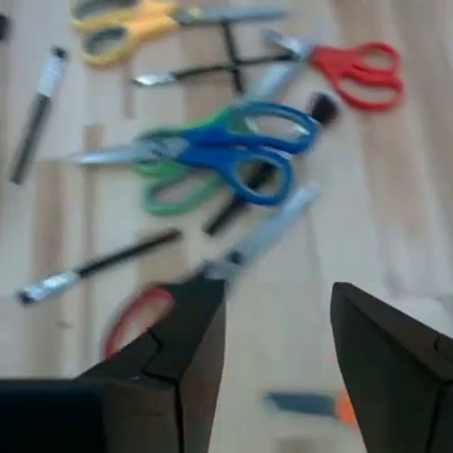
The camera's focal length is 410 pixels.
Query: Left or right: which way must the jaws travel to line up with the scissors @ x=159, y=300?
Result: For the scissors @ x=159, y=300, it's left.
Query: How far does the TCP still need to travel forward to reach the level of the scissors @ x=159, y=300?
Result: About 6.4 inches.
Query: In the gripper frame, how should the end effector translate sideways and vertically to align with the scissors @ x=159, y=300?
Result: It's 2.8 inches to the left and 3.8 inches down in the gripper's frame.
